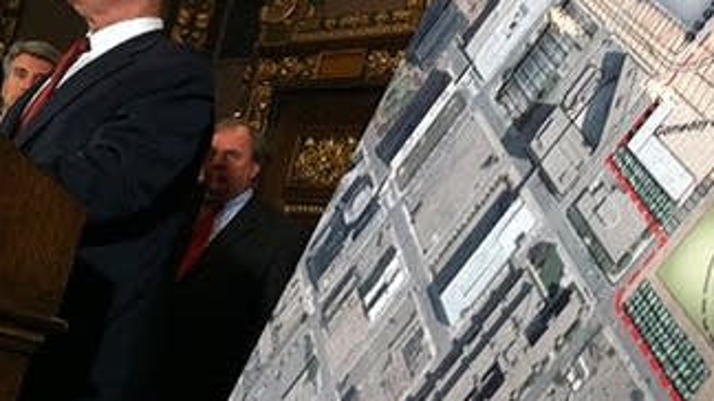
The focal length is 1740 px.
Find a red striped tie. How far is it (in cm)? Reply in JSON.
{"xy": [53, 82], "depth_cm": 347.8}
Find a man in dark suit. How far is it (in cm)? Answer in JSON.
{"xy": [203, 336], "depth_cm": 478.8}
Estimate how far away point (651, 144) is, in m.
2.182
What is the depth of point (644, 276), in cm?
210.6
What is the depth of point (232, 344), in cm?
481.6
